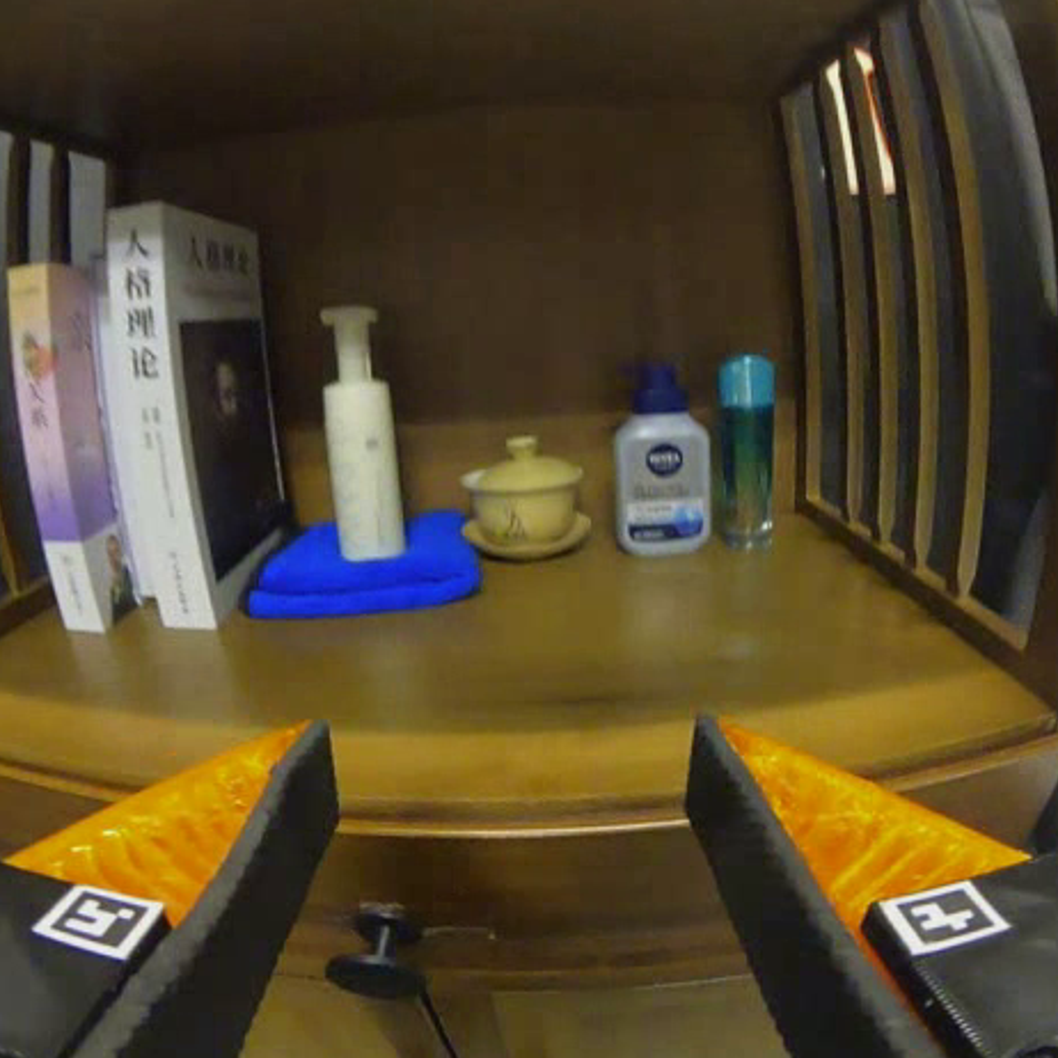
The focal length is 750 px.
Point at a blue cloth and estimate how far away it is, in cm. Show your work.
Location: (308, 587)
Edge pixels: (254, 578), (475, 553)
Size in the image = √((475 - 254)² + (578 - 553)²) = 222 px
True size ≈ 13.1 cm
Depth = focal length × true size / size in the image = 750 × 13.1 / 222 = 44.3 cm
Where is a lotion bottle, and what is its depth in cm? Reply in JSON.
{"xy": [358, 404], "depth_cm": 45.7}
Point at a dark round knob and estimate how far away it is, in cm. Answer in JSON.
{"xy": [369, 972], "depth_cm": 19.4}
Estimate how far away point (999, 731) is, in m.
0.228
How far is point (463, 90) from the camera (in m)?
0.480
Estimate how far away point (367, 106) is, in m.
0.497
